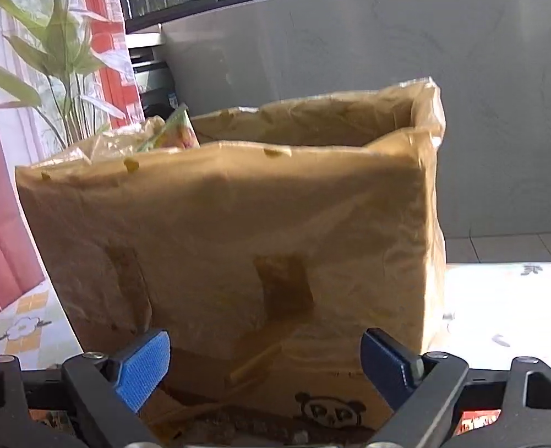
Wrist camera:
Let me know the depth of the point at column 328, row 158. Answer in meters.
0.174 meters
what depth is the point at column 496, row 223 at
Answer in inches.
57.2 inches
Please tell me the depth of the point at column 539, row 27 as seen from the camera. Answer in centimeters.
110.4 centimeters
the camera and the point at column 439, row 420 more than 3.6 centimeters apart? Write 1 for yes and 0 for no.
1
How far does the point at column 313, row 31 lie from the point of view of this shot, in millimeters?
1327 millimeters
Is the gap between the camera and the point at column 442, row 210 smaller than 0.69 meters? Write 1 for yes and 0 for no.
0
